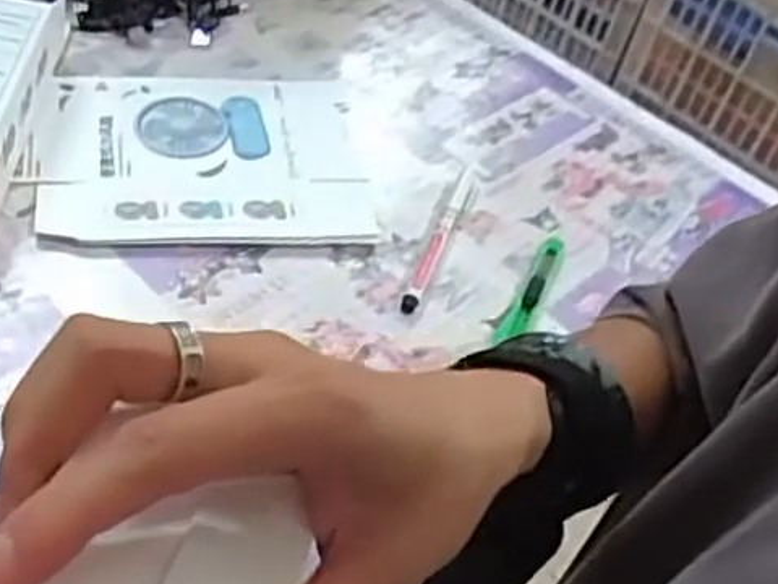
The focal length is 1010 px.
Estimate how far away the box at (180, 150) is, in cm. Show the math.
Edges: (20, 168), (365, 168)
Actual size: about 23.2 cm
Size in the image = 365 - 20 = 345 px
Distance from the camera = focal length * actual size / size in the image = 1010 * 23.2 / 345 = 67.9 cm
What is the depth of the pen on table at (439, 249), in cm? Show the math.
Edges: (473, 165), (404, 314)
Actual size: about 10.4 cm
Size in the image = sqrt((473 - 404)^2 + (314 - 165)^2) = 164 px
Distance from the camera = focal length * actual size / size in the image = 1010 * 10.4 / 164 = 64.0 cm
